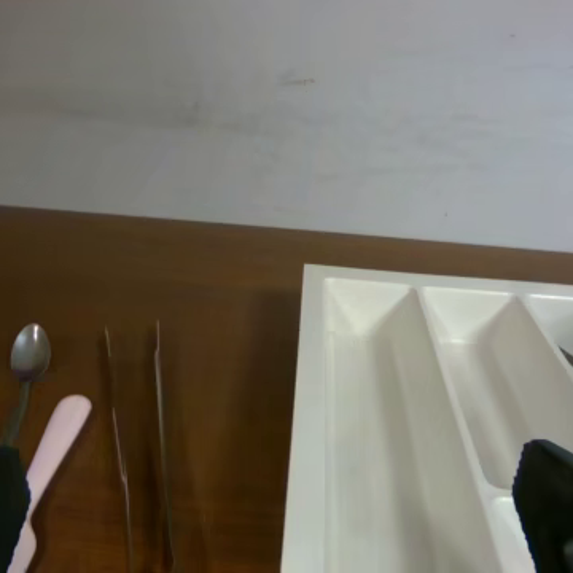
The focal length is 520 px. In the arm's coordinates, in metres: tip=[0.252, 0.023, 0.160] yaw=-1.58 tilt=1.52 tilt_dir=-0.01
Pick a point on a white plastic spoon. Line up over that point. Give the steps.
White plastic spoon: at (70, 414)
Where the gripper would land: below the image
Gap right in the image: about -0.124 m
Gap up in the image: about 0.184 m
Image right, in the arm's axes = (cos(yaw), sin(yaw)) = (cos(-1.58), sin(-1.58)) = (-0.009, -1.000)
Image up, in the arm's axes = (-sin(yaw), cos(yaw)) = (1.000, -0.009)
Move = gap right * image right + gap up * image up = -0.124 * (-0.009, -1.000) + 0.184 * (1.000, -0.009) = (0.185, 0.122) m
New position = tip + move = (0.252, 0.023) + (0.185, 0.122) = (0.437, 0.145) m
Length of the move = sqrt(0.185^2 + 0.122^2) = 0.222 m
Lined up to begin with (within 0.02 m)? 0.222 >= 0.02, so no
